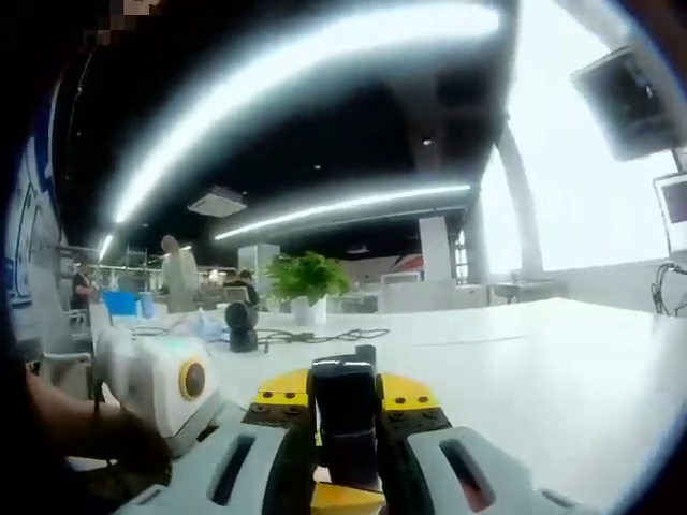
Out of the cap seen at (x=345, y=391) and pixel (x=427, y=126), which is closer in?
the cap seen at (x=345, y=391)

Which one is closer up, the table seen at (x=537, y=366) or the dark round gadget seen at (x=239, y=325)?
the table

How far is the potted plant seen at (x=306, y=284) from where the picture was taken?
0.88 m

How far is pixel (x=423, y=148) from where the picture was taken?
2.77 m

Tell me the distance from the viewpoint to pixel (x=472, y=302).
2.51 m

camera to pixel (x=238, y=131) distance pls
2.04 m

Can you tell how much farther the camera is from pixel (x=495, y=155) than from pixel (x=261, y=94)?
0.94 m

